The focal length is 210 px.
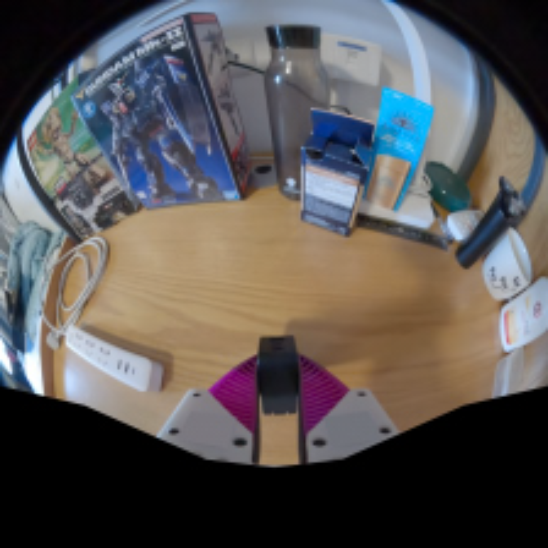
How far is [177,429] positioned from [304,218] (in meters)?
0.264

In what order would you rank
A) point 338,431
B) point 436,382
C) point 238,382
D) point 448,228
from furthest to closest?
point 448,228 → point 436,382 → point 238,382 → point 338,431

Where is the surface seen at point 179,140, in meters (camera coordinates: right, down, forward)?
(-0.113, -0.158, 0.200)

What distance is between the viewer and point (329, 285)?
240 millimetres

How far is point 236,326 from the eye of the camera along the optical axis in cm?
23.0

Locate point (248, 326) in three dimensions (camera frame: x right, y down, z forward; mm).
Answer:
(-29, 58, 228)

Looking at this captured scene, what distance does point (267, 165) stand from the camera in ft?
1.135

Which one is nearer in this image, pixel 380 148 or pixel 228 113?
pixel 380 148

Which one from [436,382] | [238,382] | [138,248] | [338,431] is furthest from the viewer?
[138,248]

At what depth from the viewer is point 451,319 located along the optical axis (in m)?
0.200

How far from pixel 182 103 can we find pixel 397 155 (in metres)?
0.237

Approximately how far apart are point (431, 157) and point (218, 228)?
459 mm

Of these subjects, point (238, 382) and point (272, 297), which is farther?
point (272, 297)

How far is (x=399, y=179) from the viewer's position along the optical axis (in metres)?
0.203

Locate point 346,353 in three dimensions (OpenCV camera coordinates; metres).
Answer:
(0.075, 0.084, 0.205)

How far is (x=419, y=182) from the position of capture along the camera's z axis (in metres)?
0.240

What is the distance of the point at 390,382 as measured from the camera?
183 mm

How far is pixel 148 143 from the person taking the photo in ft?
0.635

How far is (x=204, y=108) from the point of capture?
162mm

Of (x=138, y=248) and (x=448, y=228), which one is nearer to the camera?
(x=448, y=228)

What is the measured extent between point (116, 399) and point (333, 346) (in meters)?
0.305

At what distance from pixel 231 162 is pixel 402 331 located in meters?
0.289

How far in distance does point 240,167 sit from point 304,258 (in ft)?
0.519
